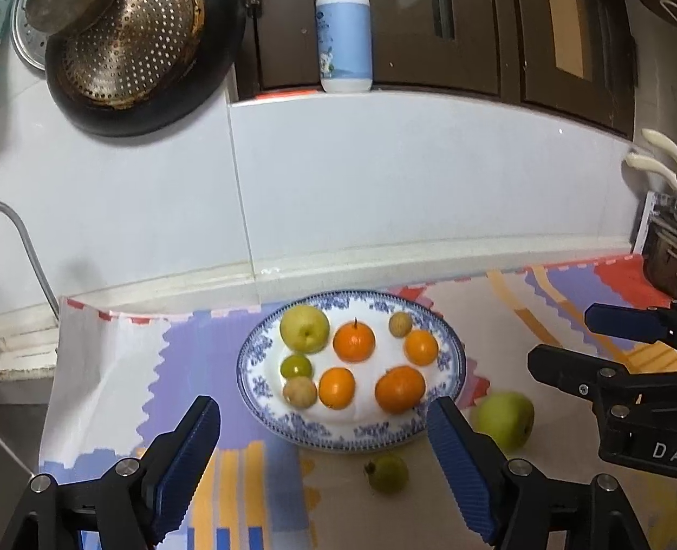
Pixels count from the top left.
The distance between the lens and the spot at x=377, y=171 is 36.8 cm.
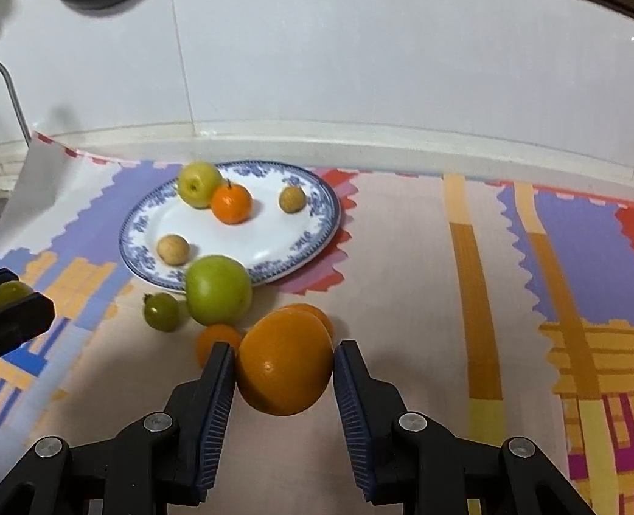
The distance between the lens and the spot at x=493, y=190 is 39.3 cm.
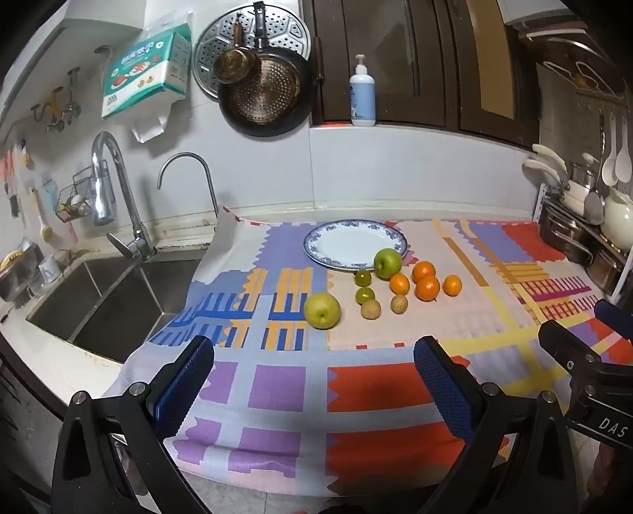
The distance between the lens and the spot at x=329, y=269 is 44.8 cm.
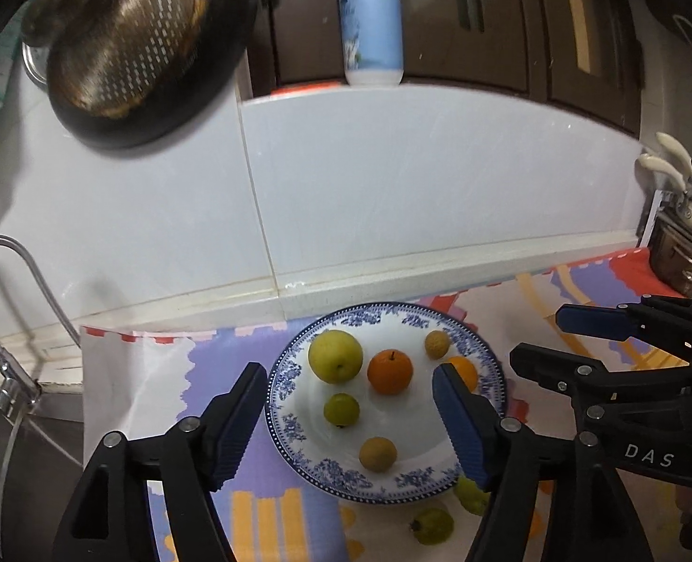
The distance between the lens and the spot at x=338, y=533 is 14.7 cm.
